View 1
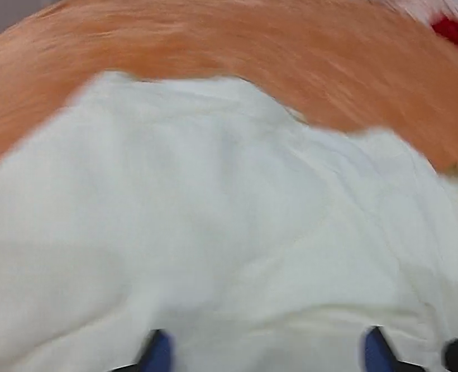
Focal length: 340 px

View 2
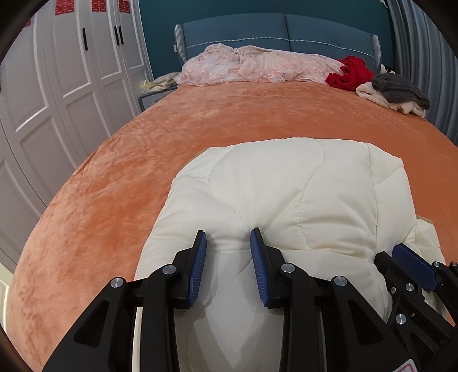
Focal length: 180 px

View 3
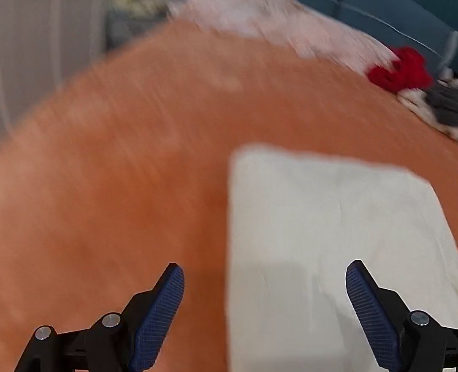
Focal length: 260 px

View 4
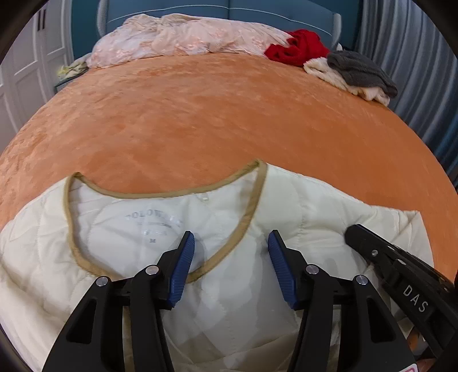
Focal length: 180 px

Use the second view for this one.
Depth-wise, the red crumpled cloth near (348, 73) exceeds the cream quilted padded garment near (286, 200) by 649 millimeters.
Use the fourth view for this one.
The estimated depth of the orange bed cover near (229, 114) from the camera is 224 millimeters.
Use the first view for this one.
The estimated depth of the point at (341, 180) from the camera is 188 millimeters.
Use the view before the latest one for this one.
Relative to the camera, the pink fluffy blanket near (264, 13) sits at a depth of 1071 millimeters.
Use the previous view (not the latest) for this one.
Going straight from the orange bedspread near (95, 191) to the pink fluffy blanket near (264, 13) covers 1175 millimeters.
